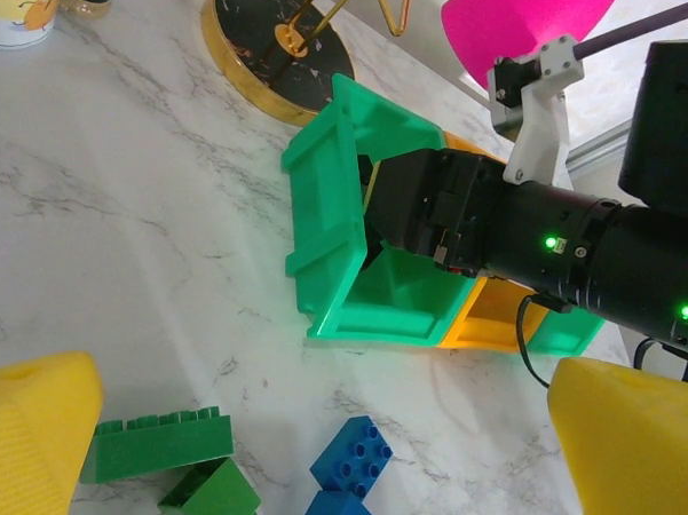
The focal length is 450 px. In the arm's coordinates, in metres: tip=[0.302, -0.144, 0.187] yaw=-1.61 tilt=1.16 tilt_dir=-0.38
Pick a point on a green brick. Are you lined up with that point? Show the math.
Green brick: pixel (161, 446)
Going straight down, the gripper lands at: (119, 434)
Error right in the picture ≈ 0.019 m
Error up in the picture ≈ -0.004 m
Picture right, in the arm's axes = (cos(yaw), sin(yaw)) = (cos(-1.61), sin(-1.61)) = (-0.039, -0.999)
Picture up, in the arm's axes = (-sin(yaw), cos(yaw)) = (0.999, -0.039)
Move = error right * picture right + error up * picture up = 0.019 * (-0.039, -0.999) + (-0.004) * (0.999, -0.039) = (-0.005, -0.019) m
Goal = tip + move = (0.302, -0.144) + (-0.005, -0.019) = (0.297, -0.163) m
Length of the move = sqrt((-0.005)^2 + (-0.019)^2) = 0.01965 m
Lined up (within 0.02 m)? 0.01965 < 0.02, so yes
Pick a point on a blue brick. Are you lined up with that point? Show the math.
Blue brick: pixel (352, 456)
Going straight down, the gripper lands at: (119, 434)
Error right in the picture ≈ 0.142 m
Error up in the picture ≈ 0.001 m
Picture right, in the arm's axes = (cos(yaw), sin(yaw)) = (cos(-1.61), sin(-1.61)) = (-0.039, -0.999)
Picture up, in the arm's axes = (-sin(yaw), cos(yaw)) = (0.999, -0.039)
Move = error right * picture right + error up * picture up = 0.142 * (-0.039, -0.999) + 0.001 * (0.999, -0.039) = (-0.005, -0.142) m
Goal = tip + move = (0.302, -0.144) + (-0.005, -0.142) = (0.297, -0.286) m
Length of the move = sqrt((-0.005)^2 + (-0.142)^2) = 0.142 m
Lined up (within 0.02 m)? 0.142 >= 0.02, so no
